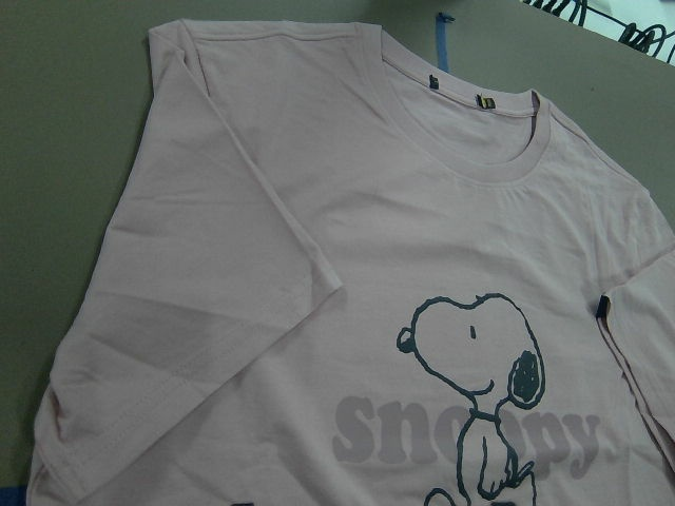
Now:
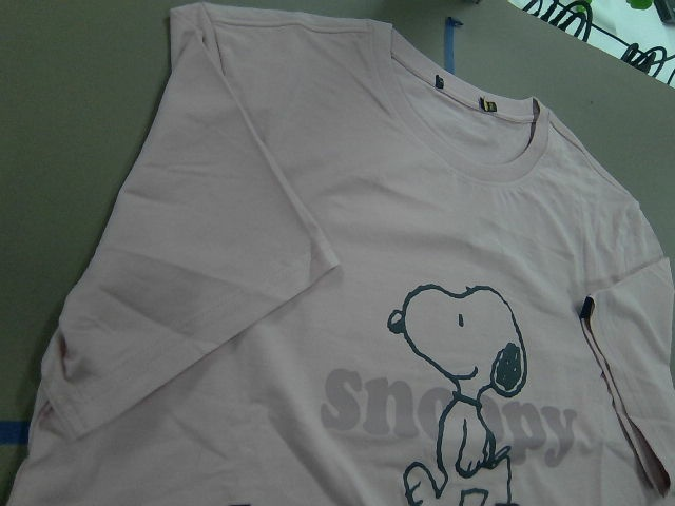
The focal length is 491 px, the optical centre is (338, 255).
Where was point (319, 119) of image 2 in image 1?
[310, 133]
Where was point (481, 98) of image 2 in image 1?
[478, 95]
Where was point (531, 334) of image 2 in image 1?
[546, 340]
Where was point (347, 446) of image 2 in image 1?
[363, 478]
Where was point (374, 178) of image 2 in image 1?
[373, 190]
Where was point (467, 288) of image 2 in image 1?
[477, 297]
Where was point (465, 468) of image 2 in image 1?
[488, 489]
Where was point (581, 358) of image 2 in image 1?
[600, 360]
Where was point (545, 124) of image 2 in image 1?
[547, 117]
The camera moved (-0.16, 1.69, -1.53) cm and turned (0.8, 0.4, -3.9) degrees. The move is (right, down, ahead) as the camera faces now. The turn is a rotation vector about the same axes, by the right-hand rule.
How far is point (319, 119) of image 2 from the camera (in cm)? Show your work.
In image 1: (310, 133)
Lens distortion: small
Corrected for the turn = (310, 133) rotated by (-0.8, -0.4, 3.9) degrees = (315, 138)
Disparity in y = 138 − 119 = 19 px
Pixels from centre = 138 − 255 = -117 px
Depth = (focal length × move down − pixels from centre × move ahead) / disparity = (491 × 1.69 − (-117) × (-1.53)) / 19 = (829.79 − 179.01) / 19 = 650.78 / 19 = 34.3 cm
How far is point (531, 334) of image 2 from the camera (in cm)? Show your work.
In image 1: (546, 340)
Lens distortion: small
Corrected for the turn = (546, 340) rotated by (-0.8, -0.4, 3.9) degrees = (536, 361)
Disparity in y = 361 − 334 = 27 px
Pixels from centre = 361 − 255 = 106 px
Depth = (focal length × move down − pixels from centre × move ahead) / disparity = (491 × 1.69 − 106 × (-1.53)) / 27 = (829.79 − (-162.18)) / 27 = 991.97 / 27 = 36.7 cm
